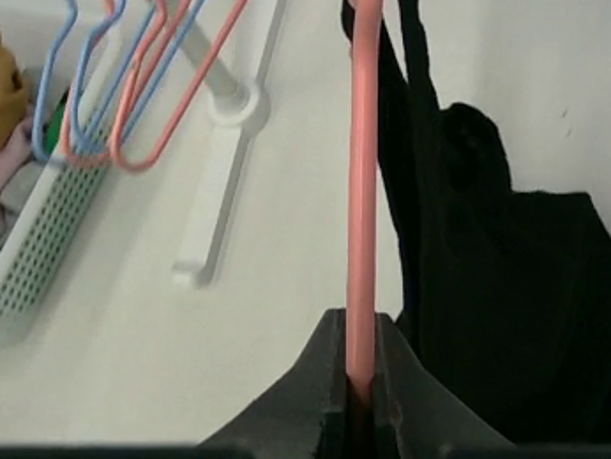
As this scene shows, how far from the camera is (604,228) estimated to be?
1.773 feet

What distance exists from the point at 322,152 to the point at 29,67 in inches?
12.39

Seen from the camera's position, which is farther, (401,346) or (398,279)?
(398,279)

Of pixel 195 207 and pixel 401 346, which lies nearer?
pixel 401 346

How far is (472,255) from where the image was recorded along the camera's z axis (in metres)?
0.547

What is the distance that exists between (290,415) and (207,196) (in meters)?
0.573

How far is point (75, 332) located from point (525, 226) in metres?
0.419

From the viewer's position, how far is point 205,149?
697 mm

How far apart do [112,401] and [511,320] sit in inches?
13.90

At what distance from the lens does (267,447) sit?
0.077 m

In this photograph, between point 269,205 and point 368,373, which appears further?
point 269,205

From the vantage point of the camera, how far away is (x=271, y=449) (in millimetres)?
76

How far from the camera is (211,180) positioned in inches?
25.89

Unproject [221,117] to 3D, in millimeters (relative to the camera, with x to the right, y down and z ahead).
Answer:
(-79, -107, 672)

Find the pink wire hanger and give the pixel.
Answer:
[361, 66]

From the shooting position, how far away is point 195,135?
70.7 cm

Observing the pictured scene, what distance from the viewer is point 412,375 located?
0.336 ft

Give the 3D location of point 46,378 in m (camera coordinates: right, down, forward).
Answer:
(-0.235, 0.137, 0.653)
